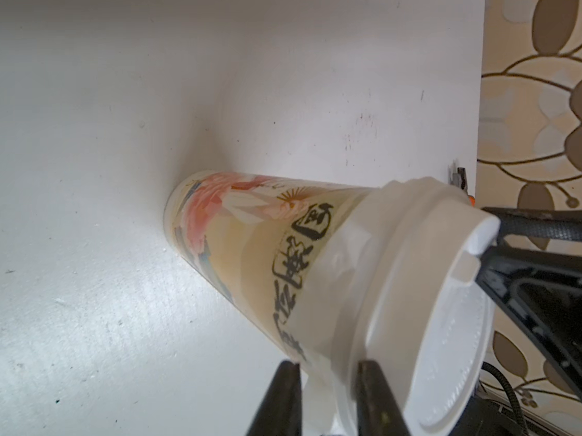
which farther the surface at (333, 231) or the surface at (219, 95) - The surface at (219, 95)
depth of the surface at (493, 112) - 542 millimeters
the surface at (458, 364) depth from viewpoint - 134 millimeters
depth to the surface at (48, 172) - 188 millimeters
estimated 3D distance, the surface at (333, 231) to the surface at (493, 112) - 570 millimeters
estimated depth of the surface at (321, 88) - 288 millimeters
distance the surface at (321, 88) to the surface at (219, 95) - 95 millimeters
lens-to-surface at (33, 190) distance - 187 millimeters
